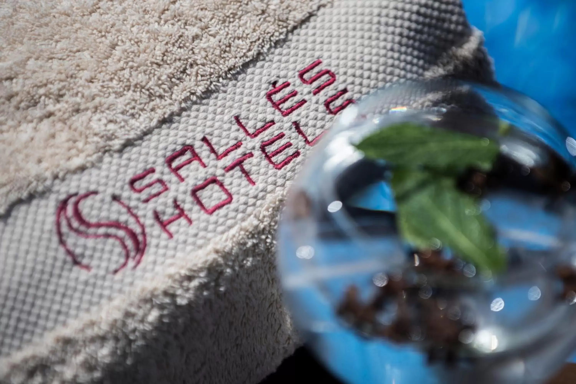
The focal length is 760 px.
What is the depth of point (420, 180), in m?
0.208
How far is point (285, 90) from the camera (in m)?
0.286
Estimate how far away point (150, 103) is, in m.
0.277
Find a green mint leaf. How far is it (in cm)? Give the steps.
Location: (428, 147)
Endpoints: (360, 141), (496, 153)
Apparent span = √((496 - 360)² + (153 - 141)²) = 137 px
Real span ≈ 3.8 cm
Distance from the camera = focal length × real span / apparent span = 760 × 3.8 / 137 = 21.1 cm
